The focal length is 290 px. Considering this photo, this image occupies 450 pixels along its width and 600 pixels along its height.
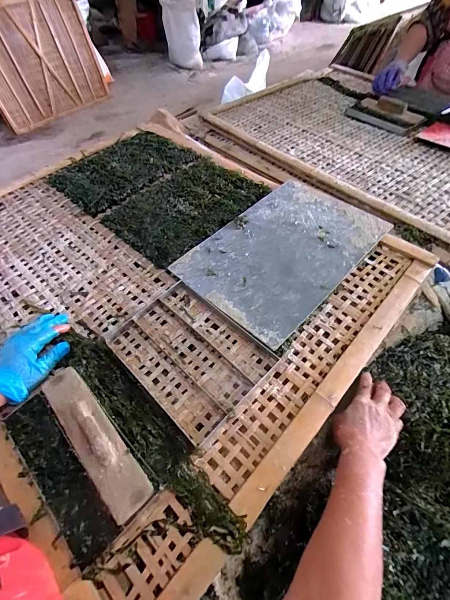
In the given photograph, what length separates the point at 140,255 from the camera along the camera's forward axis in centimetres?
64.1

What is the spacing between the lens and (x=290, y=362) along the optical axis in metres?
0.488

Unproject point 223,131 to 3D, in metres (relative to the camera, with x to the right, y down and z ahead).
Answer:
(-0.006, -0.602, 1.048)

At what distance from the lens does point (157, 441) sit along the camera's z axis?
1.362ft

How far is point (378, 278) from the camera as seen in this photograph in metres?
0.588

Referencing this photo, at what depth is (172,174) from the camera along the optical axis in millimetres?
812

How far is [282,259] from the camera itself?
596mm

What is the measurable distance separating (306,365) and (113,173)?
2.344 feet

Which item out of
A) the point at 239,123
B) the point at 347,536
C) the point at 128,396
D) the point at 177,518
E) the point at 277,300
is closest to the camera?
the point at 347,536

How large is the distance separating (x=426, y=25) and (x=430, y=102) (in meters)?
0.247

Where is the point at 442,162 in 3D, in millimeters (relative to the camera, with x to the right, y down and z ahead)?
(623, -393, 842)

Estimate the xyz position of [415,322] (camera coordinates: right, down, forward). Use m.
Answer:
(0.393, 0.047, 0.606)

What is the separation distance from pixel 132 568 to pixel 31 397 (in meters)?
0.277

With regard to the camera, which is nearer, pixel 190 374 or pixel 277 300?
pixel 190 374

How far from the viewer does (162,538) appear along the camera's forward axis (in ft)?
1.197

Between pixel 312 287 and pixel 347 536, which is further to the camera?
pixel 312 287

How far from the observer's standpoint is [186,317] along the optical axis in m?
0.548

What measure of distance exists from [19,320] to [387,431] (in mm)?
674

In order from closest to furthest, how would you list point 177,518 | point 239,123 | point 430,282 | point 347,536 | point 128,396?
point 347,536, point 177,518, point 128,396, point 430,282, point 239,123

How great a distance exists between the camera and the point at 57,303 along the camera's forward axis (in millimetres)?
590

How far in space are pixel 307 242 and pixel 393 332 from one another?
9.78 inches

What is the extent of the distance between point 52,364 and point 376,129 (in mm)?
1151

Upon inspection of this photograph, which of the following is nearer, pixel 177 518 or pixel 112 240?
pixel 177 518
